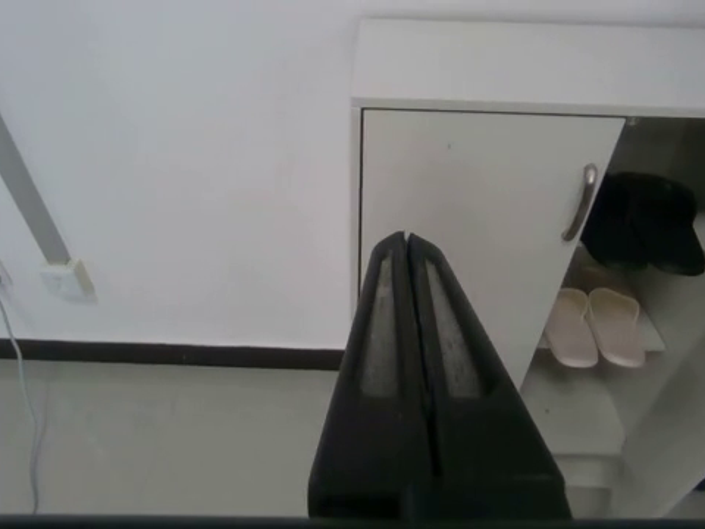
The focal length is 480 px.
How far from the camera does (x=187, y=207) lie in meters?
0.760

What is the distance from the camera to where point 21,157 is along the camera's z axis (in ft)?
2.344

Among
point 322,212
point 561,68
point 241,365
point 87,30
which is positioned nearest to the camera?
point 561,68

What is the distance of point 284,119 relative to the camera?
66.1 cm

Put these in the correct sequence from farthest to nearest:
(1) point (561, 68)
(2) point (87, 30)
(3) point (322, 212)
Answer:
(3) point (322, 212)
(2) point (87, 30)
(1) point (561, 68)

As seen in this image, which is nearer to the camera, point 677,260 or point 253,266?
point 677,260

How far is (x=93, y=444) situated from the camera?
2.918 feet

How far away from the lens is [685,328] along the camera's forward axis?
0.616 metres

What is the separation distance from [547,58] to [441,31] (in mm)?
126

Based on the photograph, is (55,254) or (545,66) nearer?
(545,66)

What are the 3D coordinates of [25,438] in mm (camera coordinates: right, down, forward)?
(-606, 324, 900)

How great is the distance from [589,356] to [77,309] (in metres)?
0.885

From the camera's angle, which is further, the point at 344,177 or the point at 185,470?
the point at 185,470

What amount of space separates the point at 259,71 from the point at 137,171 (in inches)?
9.75

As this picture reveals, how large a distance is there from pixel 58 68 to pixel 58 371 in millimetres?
632

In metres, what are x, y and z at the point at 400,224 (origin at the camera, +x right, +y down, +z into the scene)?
(0.046, -0.038, 0.456)

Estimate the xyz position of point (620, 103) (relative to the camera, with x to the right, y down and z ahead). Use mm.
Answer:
(219, -131, 384)

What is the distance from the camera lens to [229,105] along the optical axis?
653 mm

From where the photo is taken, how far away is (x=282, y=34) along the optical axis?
595mm

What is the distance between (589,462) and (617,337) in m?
0.289

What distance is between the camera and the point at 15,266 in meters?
0.854

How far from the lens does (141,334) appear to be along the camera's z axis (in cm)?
95.2

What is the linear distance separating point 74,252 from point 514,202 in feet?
2.394
